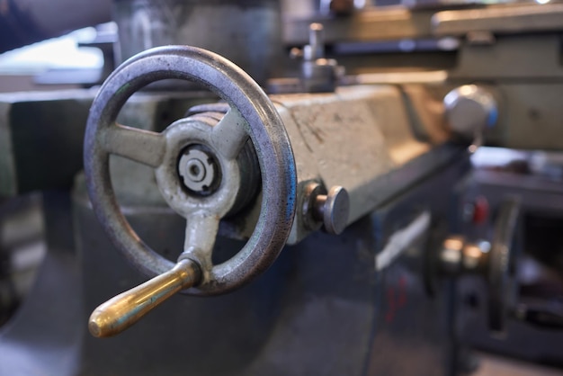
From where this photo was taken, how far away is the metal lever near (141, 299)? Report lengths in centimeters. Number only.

46.9

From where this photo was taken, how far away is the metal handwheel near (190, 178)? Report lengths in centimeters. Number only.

55.3

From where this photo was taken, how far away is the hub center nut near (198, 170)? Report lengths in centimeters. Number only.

55.0

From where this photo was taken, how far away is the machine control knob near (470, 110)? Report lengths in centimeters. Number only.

87.1

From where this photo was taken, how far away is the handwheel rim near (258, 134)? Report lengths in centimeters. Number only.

49.2

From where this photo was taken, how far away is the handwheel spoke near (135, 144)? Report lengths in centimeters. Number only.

56.1

